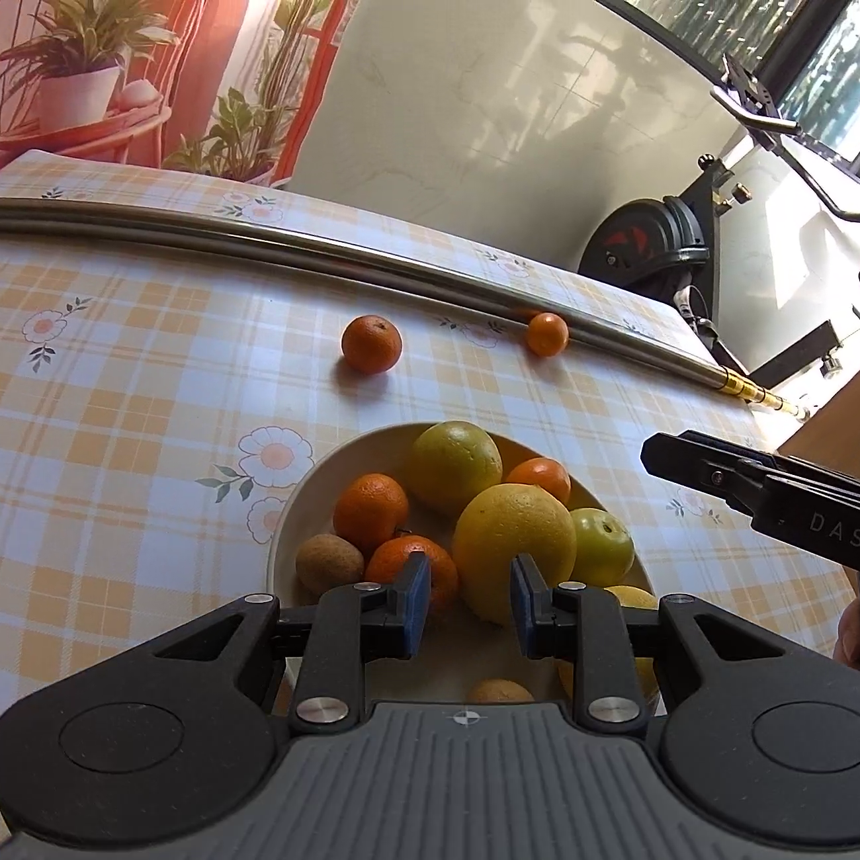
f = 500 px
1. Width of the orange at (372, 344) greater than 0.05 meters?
No
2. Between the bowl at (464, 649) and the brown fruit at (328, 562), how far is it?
Close to 0.074 meters.
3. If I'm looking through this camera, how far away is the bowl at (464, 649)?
The camera is 0.210 meters from the bowl at (464, 649).
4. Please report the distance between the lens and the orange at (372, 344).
About 0.290 meters.
